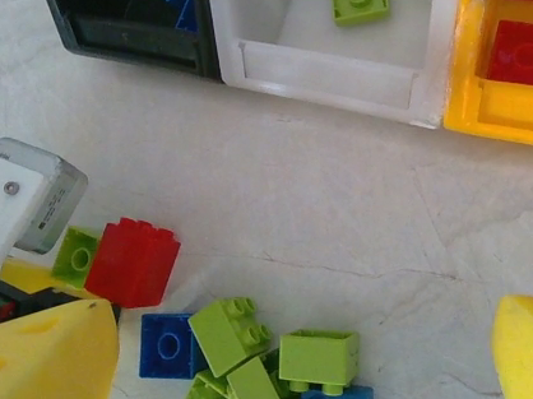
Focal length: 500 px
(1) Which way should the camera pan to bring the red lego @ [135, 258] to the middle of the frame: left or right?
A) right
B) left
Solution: B
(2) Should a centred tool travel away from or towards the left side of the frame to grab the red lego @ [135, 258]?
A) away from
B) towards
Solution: B
